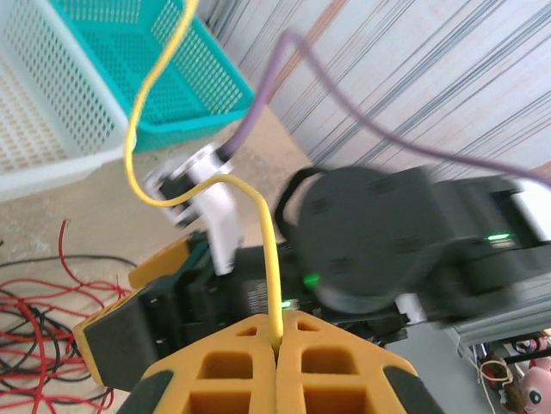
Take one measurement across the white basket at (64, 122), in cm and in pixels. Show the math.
Real size ~ 21.6 cm
Edges: (63, 23), (63, 184)
Apparent size = 184 - 23 = 161 px
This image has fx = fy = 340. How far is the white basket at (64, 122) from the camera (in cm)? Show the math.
Depth = focal length * real size / apparent size = 340 * 21.6 / 161 = 45.6 cm
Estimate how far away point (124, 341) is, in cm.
18.0
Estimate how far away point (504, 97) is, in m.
0.605
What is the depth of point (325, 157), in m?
0.858
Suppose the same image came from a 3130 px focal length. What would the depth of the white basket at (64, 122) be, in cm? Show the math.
Depth = focal length * real size / apparent size = 3130 * 21.6 / 161 = 419.9 cm
